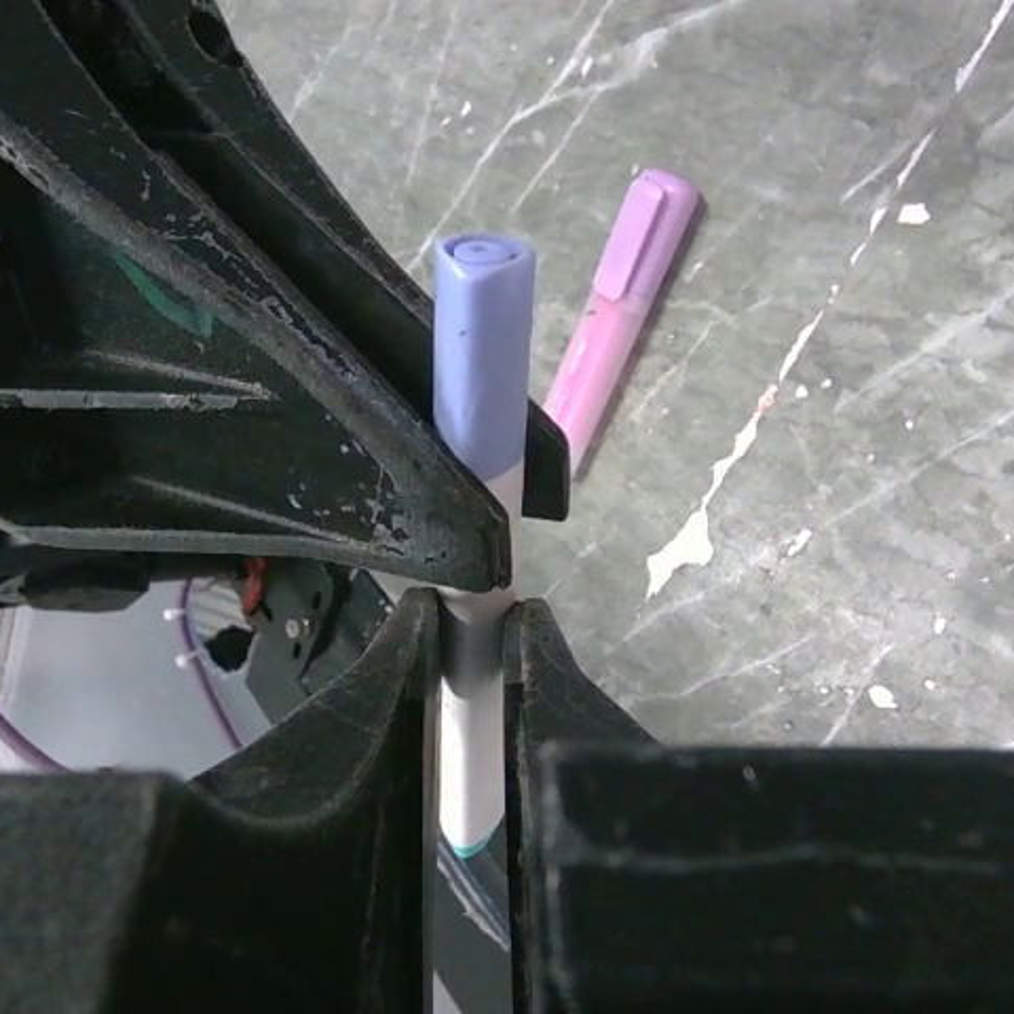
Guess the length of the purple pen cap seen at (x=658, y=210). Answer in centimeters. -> ~4 centimeters
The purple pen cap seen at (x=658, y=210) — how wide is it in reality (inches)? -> ~1 inch
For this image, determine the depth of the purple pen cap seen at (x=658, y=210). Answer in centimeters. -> ~30 centimeters
